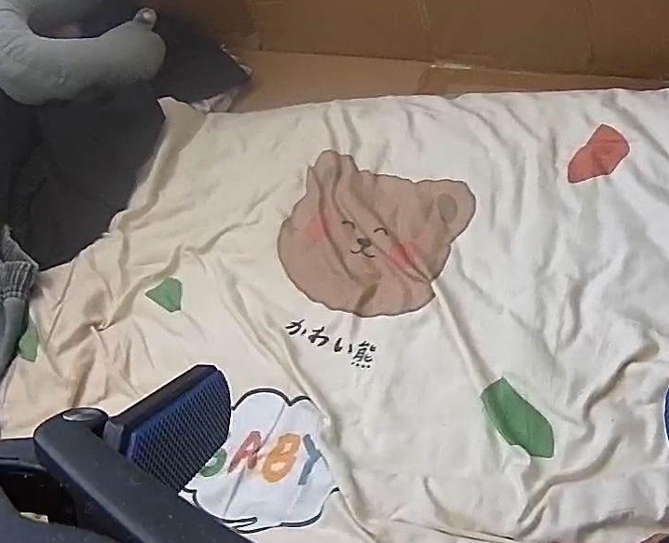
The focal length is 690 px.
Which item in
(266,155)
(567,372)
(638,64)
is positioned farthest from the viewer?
(266,155)

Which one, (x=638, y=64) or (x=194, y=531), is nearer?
(x=194, y=531)

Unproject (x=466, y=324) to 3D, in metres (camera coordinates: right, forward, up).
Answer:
(0.113, 0.592, -0.047)

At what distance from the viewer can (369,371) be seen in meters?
0.598

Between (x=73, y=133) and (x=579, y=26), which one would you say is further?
(x=73, y=133)

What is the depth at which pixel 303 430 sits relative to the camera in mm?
584

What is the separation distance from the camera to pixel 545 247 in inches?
24.03

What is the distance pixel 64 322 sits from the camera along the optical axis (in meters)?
0.738

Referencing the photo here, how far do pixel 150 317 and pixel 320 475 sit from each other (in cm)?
28.0

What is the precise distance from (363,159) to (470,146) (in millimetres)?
119

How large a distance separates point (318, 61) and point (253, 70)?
0.103 meters

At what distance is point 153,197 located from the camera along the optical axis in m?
0.815

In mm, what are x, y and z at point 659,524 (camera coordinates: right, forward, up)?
(220, 428, -185)

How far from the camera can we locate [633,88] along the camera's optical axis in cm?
69.1

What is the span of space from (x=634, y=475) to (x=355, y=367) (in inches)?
10.05

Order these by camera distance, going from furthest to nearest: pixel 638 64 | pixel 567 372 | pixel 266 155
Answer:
pixel 266 155, pixel 638 64, pixel 567 372

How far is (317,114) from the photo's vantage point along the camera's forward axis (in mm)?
829

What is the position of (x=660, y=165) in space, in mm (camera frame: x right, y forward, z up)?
(311, 608, 100)

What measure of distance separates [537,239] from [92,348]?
0.475 m

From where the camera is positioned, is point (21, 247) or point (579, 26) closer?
point (579, 26)

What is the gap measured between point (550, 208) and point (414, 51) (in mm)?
331

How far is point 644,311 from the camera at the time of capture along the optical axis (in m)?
0.535

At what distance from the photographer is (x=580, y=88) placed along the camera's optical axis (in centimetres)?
72.5
